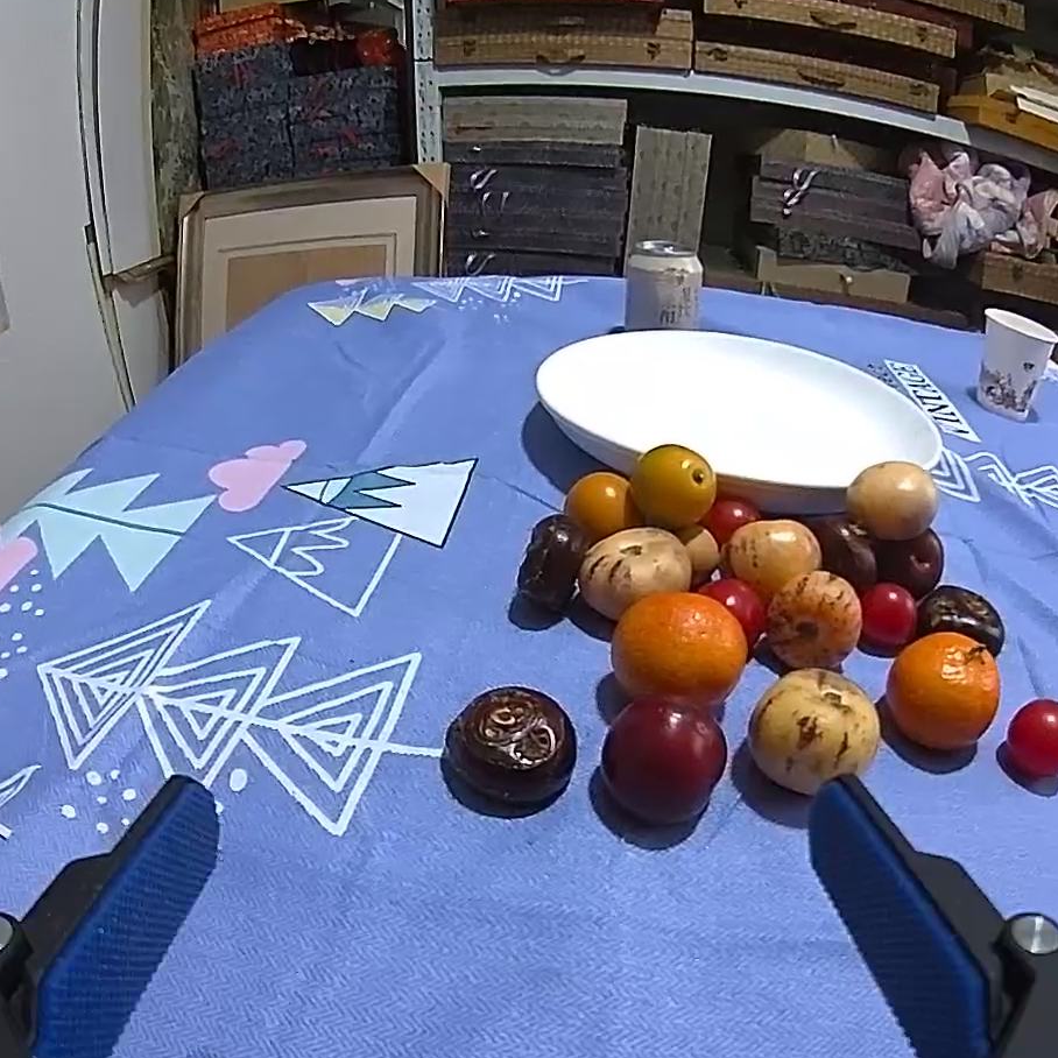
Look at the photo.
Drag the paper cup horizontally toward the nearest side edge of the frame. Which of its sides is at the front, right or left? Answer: right
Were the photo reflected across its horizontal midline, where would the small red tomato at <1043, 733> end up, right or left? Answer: right
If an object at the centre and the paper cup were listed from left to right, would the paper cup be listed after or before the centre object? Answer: after
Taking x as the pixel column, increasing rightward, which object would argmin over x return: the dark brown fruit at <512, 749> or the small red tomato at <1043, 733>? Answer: the dark brown fruit
